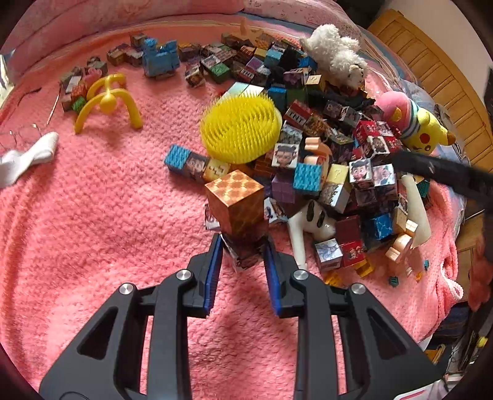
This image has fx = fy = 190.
How wide should I open the fingers to get around the yellow bristle brush @ column 242, row 129?
0.074 m
The tall orange checkered block @ column 237, row 200 — depth?
0.077 m
